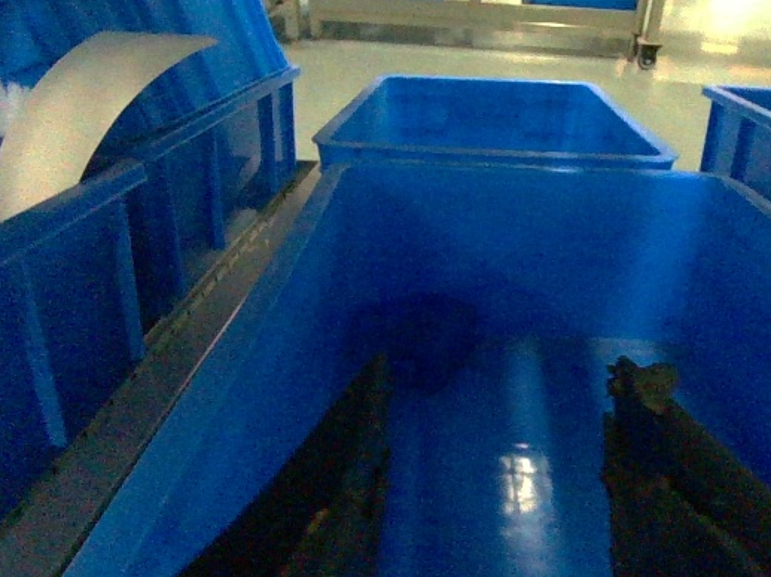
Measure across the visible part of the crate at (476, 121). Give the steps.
True size ≈ 32.4 cm
Opposite edges: (331, 121), (633, 121)
Apparent size = 633 − 331 = 302 px
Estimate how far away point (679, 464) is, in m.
0.073
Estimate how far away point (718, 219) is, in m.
0.473
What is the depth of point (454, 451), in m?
0.420
